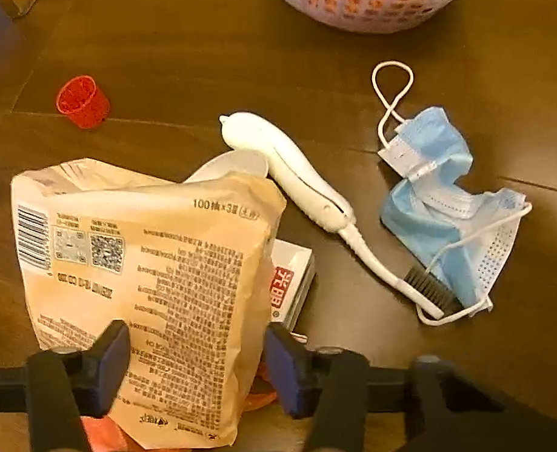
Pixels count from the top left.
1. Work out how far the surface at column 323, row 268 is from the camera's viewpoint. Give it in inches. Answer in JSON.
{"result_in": 10}
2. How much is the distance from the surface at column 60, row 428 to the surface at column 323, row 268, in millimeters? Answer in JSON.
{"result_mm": 203}
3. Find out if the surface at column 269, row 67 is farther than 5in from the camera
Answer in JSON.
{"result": true}
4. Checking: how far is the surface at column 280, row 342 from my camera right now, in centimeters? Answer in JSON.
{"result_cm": 12}
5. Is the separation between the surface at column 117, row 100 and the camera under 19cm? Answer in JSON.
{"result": false}
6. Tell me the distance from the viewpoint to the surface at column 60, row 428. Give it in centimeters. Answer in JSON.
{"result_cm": 6}
